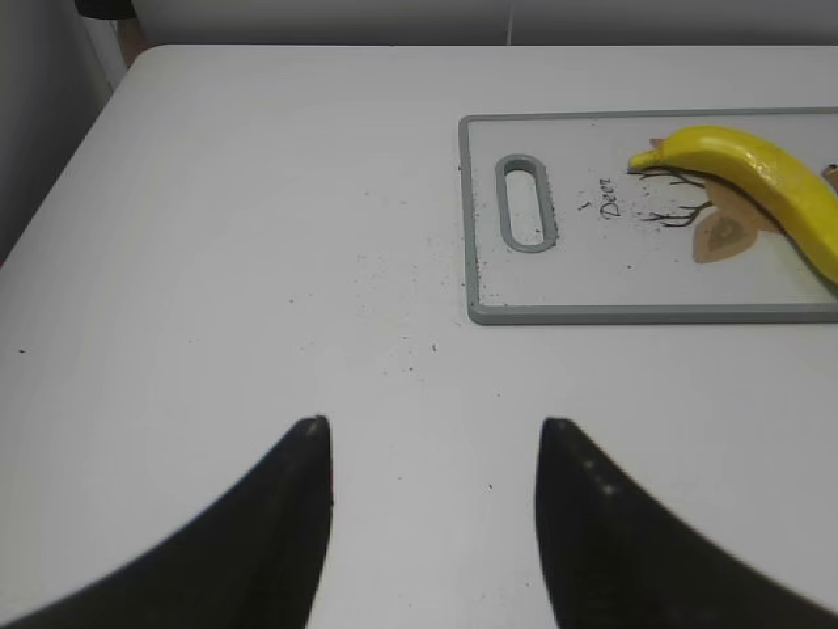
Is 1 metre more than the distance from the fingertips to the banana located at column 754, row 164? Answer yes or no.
yes
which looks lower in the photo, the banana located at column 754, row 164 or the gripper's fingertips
the gripper's fingertips
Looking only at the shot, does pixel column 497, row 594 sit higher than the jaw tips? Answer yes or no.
no
